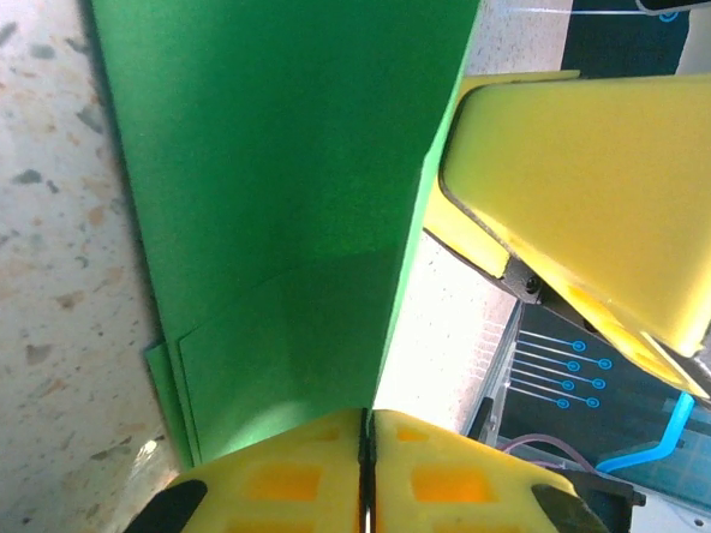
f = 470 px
distance from camera to the spot at pixel (157, 192)? Measure in mm. 66 mm
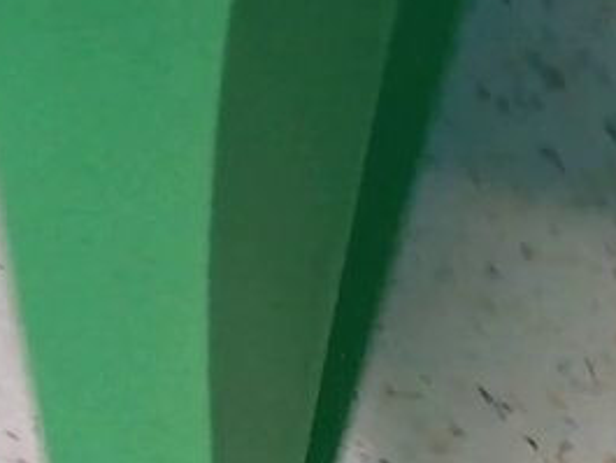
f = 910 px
distance from camera to the spot at pixel (454, 57)? Measure in mm. 159 mm
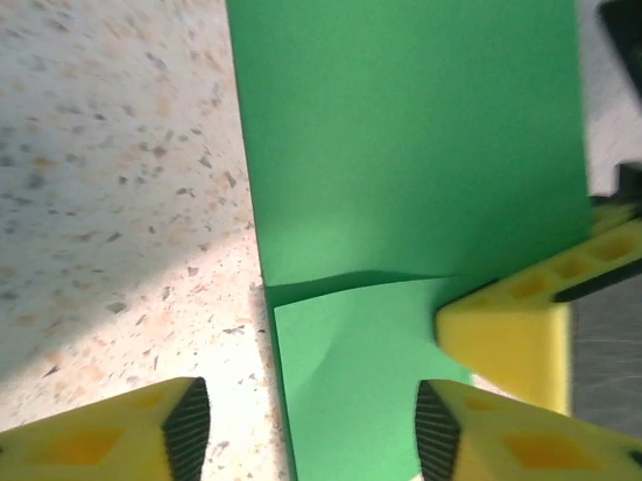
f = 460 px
distance from camera to the spot at pixel (76, 418)? Measure in mm. 69 mm
